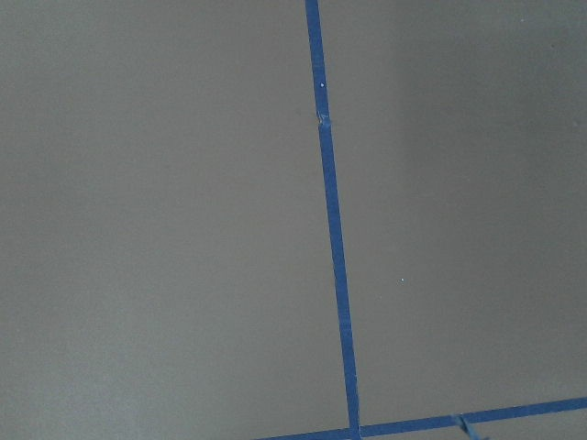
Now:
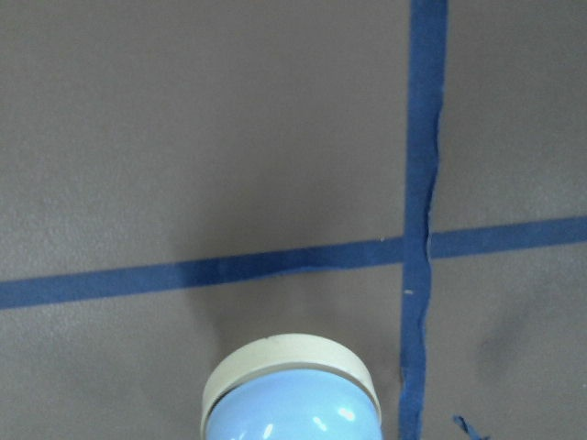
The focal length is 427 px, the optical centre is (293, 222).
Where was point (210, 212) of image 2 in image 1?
[278, 418]
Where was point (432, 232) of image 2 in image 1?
[361, 425]
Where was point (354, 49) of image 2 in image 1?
[326, 364]
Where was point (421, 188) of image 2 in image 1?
[354, 408]
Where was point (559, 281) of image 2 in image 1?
out of view
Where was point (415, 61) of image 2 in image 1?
[346, 367]
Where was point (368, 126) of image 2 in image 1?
[332, 387]
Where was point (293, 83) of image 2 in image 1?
[307, 375]
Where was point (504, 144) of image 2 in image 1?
[383, 392]
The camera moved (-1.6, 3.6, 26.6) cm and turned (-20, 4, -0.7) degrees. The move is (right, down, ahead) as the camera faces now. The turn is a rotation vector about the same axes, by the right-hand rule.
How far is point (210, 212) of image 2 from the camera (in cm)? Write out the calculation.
Match in image 1: (278, 418)
Lens distortion: small
Corrected for the turn = (278, 418) rotated by (20, -4, 0.7) degrees = (249, 257)
Disparity in y = 257 − 212 = 45 px
Pixels from centre = 257 − 222 = 35 px
Depth = (focal length × move down − pixels from centre × move ahead) / disparity = (427 × 3.6 − 35 × 26.6) / 45 = (1537.2 − 931) / 45 = 606.2 / 45 = 13.5 cm
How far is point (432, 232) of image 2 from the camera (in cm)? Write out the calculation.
Match in image 1: (361, 425)
Lens distortion: small
Corrected for the turn = (361, 425) rotated by (20, -4, 0.7) degrees = (324, 262)
Disparity in x = 324 − 432 = -108 px
Pixels from centre = 324 − 293 = 31 px
Depth = (focal length × move right − pixels from centre × move ahead) / disparity = (427 × (-1.6) − 31 × 26.6) / (-108) = (-683.2 − 824.6) / (-108) = -1507.8 / (-108) = 14.0 cm
